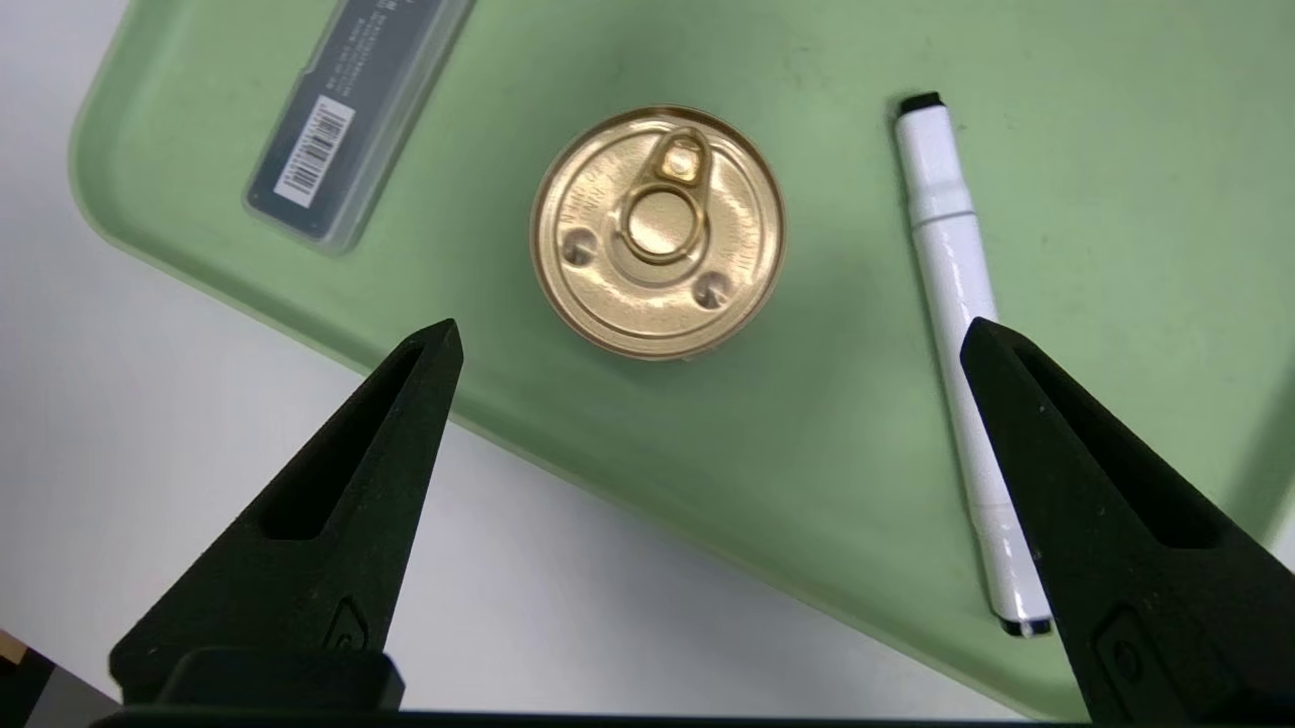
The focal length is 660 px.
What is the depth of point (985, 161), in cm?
19.4
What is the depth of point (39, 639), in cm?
22.8
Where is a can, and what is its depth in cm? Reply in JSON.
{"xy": [658, 231], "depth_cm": 16.9}
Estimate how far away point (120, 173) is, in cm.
22.8
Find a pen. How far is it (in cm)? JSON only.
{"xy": [956, 293], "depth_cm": 18.2}
